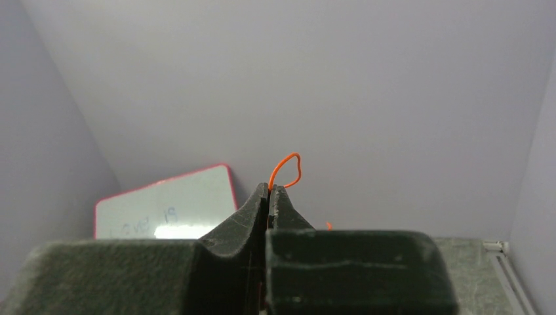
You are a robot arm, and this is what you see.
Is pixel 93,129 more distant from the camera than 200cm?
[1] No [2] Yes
[1]
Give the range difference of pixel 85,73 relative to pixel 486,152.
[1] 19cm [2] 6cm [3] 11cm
[1]
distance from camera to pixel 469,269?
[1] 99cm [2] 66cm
[2]
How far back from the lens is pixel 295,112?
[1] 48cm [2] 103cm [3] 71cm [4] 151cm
[3]
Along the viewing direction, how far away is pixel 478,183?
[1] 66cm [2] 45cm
[1]
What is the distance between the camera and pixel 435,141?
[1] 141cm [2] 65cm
[2]
